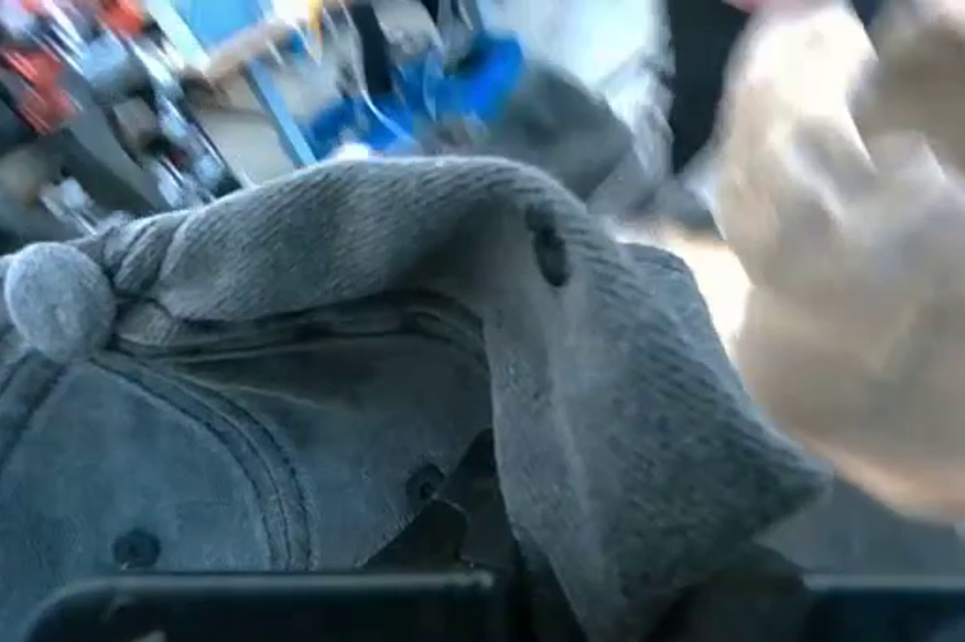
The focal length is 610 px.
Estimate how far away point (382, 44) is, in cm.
293.4
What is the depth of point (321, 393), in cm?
11.9
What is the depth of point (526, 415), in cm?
7.8
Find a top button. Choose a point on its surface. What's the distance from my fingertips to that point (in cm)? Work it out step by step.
Where the fingertips would meet: pixel (535, 444), depth ≈ 10.9 cm
Top button: pixel (57, 297), depth ≈ 10.4 cm
Forward = object depth − fingertip depth = 10.4 − 10.9 = -0.5 cm
Right of the fingertips ≈ -8.3 cm
Down from the fingertips ≈ -2.6 cm
Total distance = √(forward² + right² + down²) = √((-0.5)² + (-8.3)² + (-2.6)²) = 8.7 cm
